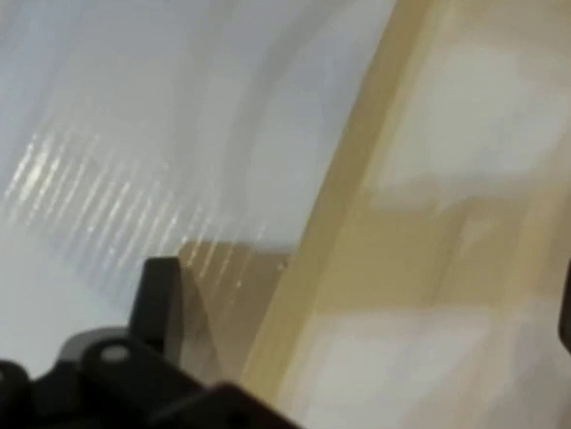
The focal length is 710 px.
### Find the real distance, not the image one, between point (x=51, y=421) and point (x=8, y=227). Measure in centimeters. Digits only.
9.8

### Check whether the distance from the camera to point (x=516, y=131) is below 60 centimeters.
Yes.

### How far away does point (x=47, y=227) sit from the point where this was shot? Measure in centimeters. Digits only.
19.5

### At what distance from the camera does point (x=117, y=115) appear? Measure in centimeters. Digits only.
20.1

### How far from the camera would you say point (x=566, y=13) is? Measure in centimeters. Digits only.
25.0

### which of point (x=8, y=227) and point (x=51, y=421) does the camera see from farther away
point (x=8, y=227)

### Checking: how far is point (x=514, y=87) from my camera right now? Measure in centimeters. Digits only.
24.4

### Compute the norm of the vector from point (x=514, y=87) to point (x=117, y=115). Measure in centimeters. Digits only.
13.2

